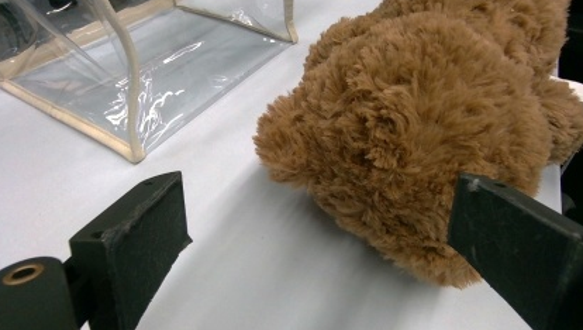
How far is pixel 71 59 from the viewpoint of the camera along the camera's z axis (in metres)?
0.342

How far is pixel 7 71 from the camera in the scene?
1.043 feet

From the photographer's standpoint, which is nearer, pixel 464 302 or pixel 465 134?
pixel 465 134

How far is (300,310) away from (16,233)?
0.644 feet

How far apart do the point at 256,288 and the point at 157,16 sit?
15.83 inches

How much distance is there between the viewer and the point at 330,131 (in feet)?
0.445

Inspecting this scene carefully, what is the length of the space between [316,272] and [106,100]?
259 mm

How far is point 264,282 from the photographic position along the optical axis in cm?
18.7

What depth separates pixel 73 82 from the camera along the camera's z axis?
0.314 metres

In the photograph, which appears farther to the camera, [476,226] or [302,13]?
[302,13]

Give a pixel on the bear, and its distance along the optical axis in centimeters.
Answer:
[414,123], 11.7 centimeters

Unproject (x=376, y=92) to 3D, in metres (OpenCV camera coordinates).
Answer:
(0.034, -0.029, 0.123)

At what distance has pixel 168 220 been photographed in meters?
0.083

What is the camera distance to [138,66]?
0.211 metres

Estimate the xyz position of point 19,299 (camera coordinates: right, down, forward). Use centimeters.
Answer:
(-4.5, 2.2, 5.0)

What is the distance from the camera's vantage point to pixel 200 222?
0.698 ft

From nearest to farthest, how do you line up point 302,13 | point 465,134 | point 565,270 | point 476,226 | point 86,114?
point 565,270, point 476,226, point 465,134, point 86,114, point 302,13

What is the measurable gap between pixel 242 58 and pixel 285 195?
19.7 cm
